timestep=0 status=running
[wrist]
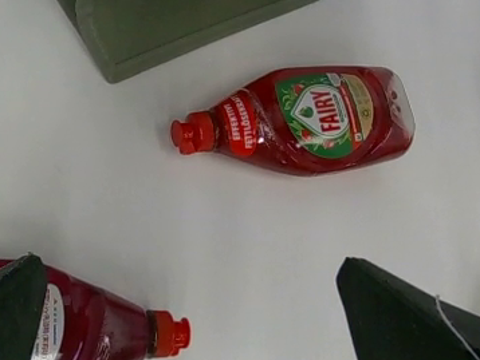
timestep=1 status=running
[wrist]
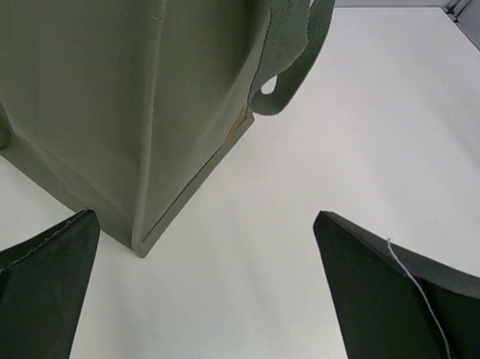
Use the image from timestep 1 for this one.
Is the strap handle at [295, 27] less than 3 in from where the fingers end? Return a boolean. false
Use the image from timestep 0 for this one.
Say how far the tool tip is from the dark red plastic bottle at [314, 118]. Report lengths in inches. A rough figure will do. approximately 11 in
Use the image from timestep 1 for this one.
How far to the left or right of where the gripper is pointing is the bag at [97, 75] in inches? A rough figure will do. left 3 in
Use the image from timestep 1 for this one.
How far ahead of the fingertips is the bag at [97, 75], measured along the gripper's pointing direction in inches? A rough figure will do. approximately 4 in
